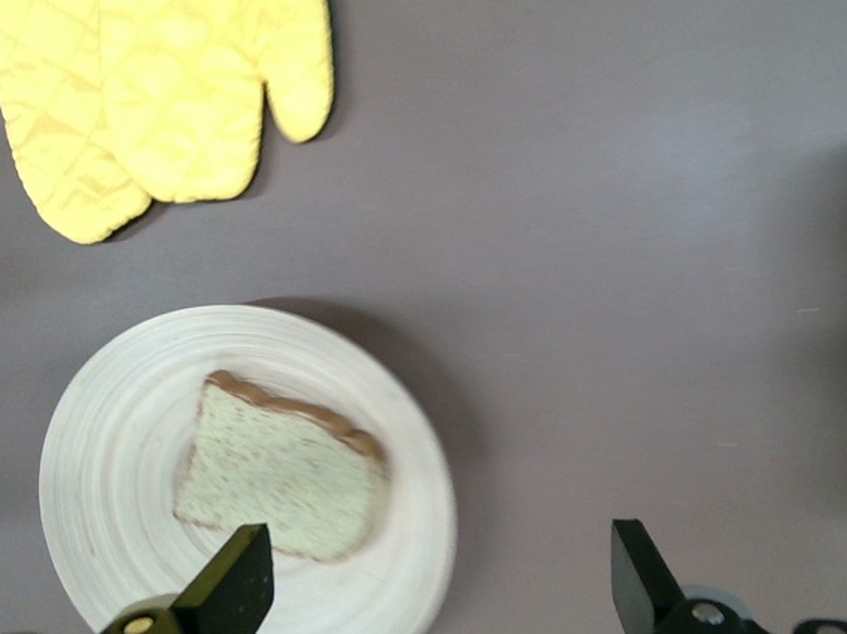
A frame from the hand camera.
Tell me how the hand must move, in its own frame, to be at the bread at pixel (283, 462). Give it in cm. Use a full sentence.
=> In the end effector's own frame, reaching the bread at pixel (283, 462) takes a move of 12.4 centimeters left, 6.5 centimeters down and 23.2 centimeters forward.
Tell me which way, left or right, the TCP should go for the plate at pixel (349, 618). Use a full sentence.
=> In this image, the plate at pixel (349, 618) sits on the gripper's left.
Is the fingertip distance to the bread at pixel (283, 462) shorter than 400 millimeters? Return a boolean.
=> True
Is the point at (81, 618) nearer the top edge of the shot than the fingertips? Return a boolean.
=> False.
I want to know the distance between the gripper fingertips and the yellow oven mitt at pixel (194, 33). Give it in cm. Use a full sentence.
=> The gap from the gripper tips to the yellow oven mitt at pixel (194, 33) is around 37.8 centimeters.
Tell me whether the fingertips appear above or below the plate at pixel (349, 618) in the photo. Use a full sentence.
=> In the photo, the fingertips are above the plate at pixel (349, 618).
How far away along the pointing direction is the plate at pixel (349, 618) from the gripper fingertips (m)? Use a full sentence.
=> The forward distance from the fingertips along the approach axis to the plate at pixel (349, 618) is 0.241 meters.
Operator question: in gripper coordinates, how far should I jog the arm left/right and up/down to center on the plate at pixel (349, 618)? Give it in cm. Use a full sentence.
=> Aligning the claw with the plate at pixel (349, 618) in gripper coordinates takes 8.4 centimeters left and 18.9 centimeters down.
